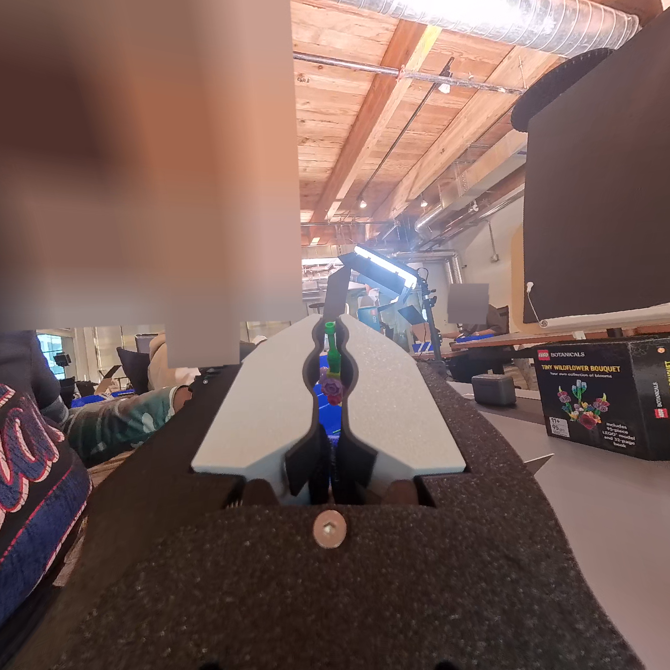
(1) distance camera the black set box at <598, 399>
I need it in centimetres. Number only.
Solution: 34.7
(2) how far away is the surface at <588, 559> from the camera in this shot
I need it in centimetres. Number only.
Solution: 20.1
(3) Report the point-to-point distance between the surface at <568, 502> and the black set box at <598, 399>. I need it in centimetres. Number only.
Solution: 15.7
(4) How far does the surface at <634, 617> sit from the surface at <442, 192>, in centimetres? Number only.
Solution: 476.9
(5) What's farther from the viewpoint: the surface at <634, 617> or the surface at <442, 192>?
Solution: surface at <442, 192>
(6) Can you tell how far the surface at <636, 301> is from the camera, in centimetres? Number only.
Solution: 38.2
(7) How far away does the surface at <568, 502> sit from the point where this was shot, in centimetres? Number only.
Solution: 26.3
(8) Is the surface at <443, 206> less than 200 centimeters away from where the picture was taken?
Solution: nope
